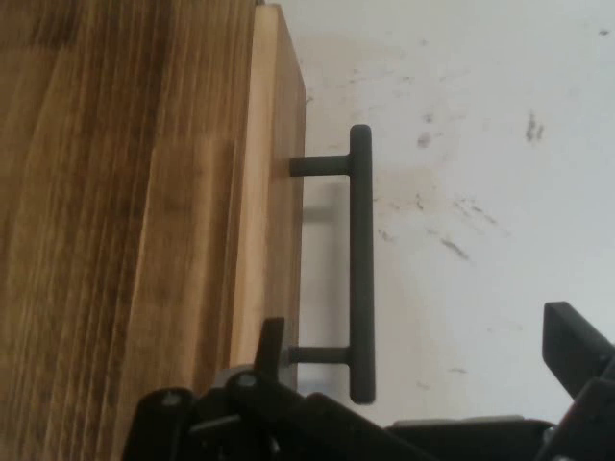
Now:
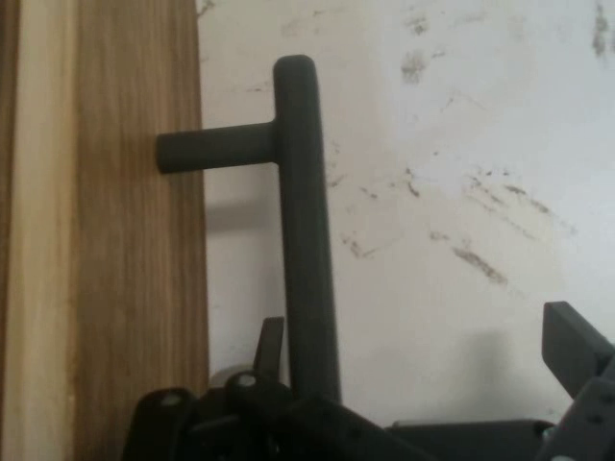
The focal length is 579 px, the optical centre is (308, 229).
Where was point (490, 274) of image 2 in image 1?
[461, 254]
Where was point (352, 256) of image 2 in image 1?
[382, 240]
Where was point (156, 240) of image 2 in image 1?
[287, 206]
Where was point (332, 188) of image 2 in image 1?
[374, 202]
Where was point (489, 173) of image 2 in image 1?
[463, 199]
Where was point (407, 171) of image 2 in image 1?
[417, 195]
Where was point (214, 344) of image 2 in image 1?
[300, 282]
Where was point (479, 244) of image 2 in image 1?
[455, 237]
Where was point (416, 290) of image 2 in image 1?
[417, 260]
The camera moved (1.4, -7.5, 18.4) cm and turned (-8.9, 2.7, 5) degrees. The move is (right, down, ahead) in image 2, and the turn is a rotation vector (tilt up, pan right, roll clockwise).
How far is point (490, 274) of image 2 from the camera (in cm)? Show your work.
Same point in image 1: (461, 254)
Lens distortion: small
With the camera's turn undone = (461, 254) rotated by (8.9, -2.7, -5) degrees = (431, 152)
Disparity in y = 152 − 274 = -122 px
Pixels from centre = 152 − 229 = -77 px
Depth = (focal length × move down − pixels from centre × move ahead) / disparity = (579 × (-7.5) − (-77) × 18.4) / (-122) = (-4342.5 − (-1416.8)) / (-122) = -2925.7 / (-122) = 24.0 cm
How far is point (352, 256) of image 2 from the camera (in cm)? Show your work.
Same point in image 1: (382, 240)
Lens distortion: small
With the camera's turn undone = (382, 240) rotated by (8.9, -2.7, -5) degrees = (352, 144)
Disparity in y = 144 − 256 = -112 px
Pixels from centre = 144 − 229 = -85 px
Depth = (focal length × move down − pixels from centre × move ahead) / disparity = (579 × (-7.5) − (-85) × 18.4) / (-112) = (-4342.5 − (-1564)) / (-112) = -2778.5 / (-112) = 24.8 cm
